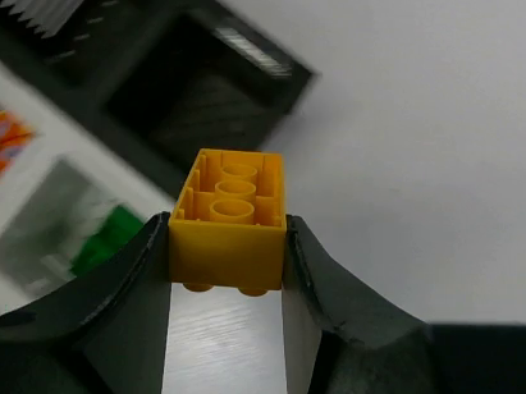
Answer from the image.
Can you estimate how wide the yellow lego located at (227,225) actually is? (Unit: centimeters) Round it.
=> Roughly 3 centimeters.
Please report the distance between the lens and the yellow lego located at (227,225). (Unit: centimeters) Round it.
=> 13 centimeters.
